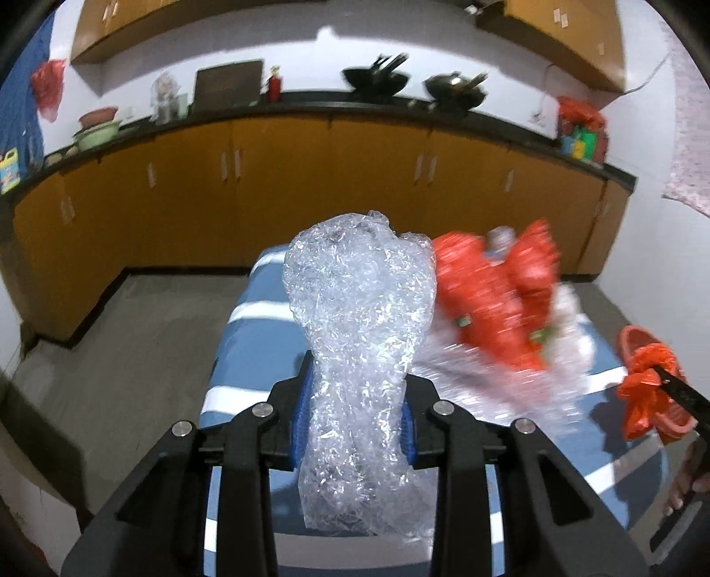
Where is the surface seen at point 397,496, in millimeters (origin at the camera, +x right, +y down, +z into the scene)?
(16, 75, 77)

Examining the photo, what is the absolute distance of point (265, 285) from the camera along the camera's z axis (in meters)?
0.368

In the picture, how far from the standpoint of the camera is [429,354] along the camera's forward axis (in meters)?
0.225

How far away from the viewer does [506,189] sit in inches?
41.02

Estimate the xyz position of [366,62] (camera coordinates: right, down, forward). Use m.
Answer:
(0.063, -1.238, 1.116)

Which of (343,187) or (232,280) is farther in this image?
(232,280)

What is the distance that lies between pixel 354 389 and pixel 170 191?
4.103 feet

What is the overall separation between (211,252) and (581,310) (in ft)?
6.519

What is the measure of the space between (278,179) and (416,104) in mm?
682

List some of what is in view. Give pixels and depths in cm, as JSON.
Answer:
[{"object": "striped bench", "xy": [249, 351], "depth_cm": 27.2}, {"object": "bubble wrap wad", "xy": [360, 311], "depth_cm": 11.1}]

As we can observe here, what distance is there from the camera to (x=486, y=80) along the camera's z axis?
115.6 cm

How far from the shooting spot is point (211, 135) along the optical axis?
2.736 ft

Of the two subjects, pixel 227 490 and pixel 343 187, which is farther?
pixel 343 187

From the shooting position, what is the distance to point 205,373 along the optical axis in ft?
2.644

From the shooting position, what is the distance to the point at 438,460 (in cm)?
6.4

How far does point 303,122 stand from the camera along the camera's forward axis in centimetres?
85.7

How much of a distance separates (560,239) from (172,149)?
1.957 m

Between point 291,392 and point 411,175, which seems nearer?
point 291,392
